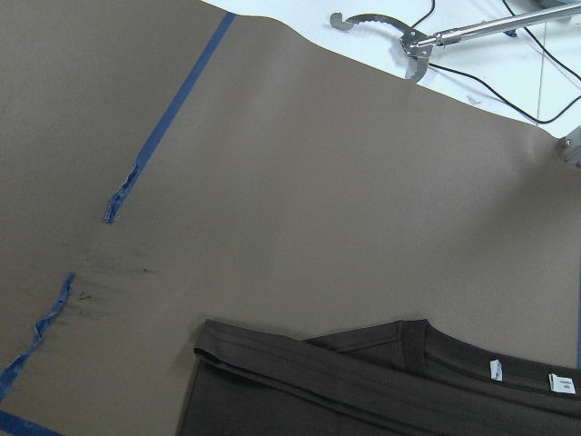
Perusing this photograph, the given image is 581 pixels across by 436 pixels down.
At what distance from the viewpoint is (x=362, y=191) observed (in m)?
0.376

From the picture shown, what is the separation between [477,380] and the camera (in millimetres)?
321

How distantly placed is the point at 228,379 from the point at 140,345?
66 mm

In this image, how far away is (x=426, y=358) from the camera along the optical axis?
322mm

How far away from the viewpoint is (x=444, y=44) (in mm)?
592

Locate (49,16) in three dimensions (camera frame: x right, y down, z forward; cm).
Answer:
(-23.1, -19.5, 40.2)

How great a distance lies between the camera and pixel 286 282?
1.086 ft

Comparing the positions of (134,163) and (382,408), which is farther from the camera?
(134,163)

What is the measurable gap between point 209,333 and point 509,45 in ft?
2.066

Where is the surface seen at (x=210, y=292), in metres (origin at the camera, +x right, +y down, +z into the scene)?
(-0.061, 0.054, 0.319)

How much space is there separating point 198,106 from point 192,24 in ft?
0.336

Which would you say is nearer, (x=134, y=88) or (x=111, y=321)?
(x=111, y=321)

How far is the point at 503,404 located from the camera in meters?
0.316

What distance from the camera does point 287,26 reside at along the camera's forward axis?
17.30 inches

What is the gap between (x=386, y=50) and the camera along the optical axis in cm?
59.9

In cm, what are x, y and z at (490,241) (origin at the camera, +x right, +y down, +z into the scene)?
(17.8, 1.8, 37.5)

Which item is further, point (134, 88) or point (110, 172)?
point (134, 88)

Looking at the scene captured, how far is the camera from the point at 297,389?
0.299 m

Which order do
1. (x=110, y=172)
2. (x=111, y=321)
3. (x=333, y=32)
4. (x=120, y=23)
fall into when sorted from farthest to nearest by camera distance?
(x=333, y=32), (x=120, y=23), (x=110, y=172), (x=111, y=321)

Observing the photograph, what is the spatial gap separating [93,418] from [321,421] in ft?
0.498

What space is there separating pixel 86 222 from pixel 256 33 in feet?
0.826

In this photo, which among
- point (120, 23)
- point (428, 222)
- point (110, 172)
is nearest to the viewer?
point (110, 172)

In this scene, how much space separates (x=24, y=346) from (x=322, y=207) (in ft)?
0.795
